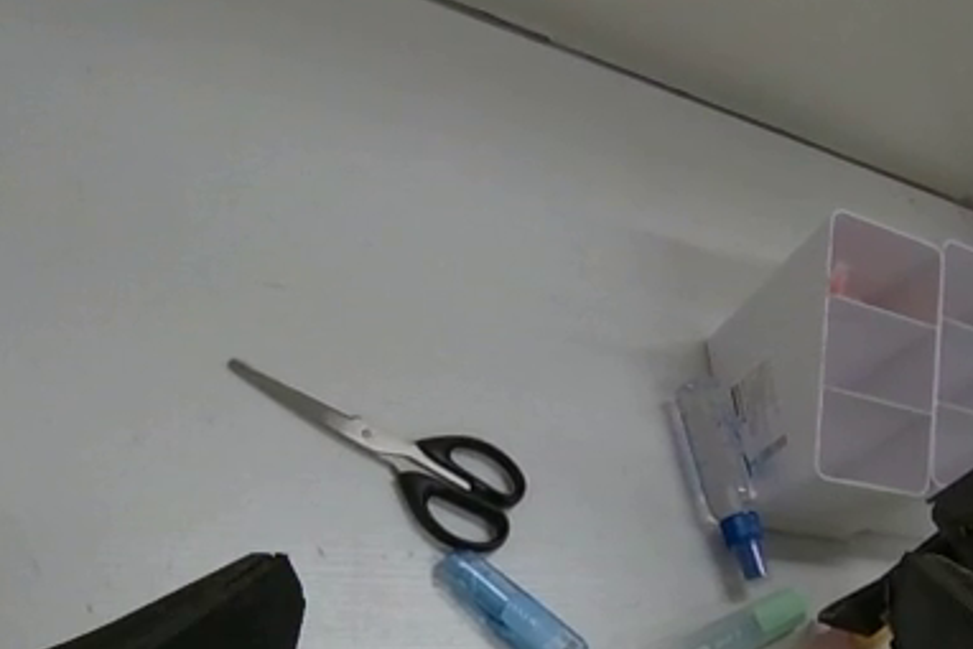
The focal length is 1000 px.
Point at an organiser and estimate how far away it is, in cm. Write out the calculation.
Location: (872, 362)
Edges: (859, 526), (876, 224)
Apparent span = sqrt((876 - 859)^2 + (526 - 224)^2) = 302 px
Real span ≈ 18.5 cm
Distance from the camera = focal length * real span / apparent span = 1000 * 18.5 / 302 = 61.3 cm
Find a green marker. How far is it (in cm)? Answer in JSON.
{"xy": [747, 629], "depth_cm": 55.4}
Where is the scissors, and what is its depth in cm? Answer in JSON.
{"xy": [431, 477], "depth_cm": 49.6}
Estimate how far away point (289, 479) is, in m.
0.461
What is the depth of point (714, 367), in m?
0.656
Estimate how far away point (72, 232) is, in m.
0.458
